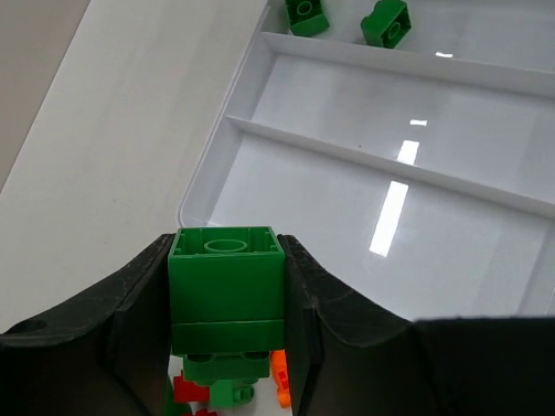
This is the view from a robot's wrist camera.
To keep the green brick at pixel 226,270 from colliding with the green lego at pixel 386,25, which sideways direction in the image should it not be moved, left or right?
right
Is a rightward move in the image the correct choice for getting from the green lego at pixel 386,25 to the green brick at pixel 226,270?
no
Switching sharp focus from the green lego at pixel 386,25 to the green brick at pixel 226,270, should the focus distance move farther or nearer?
nearer
Is it correct to say that the green brick at pixel 226,270 sits farther from the camera than the green lego at pixel 386,25?
no
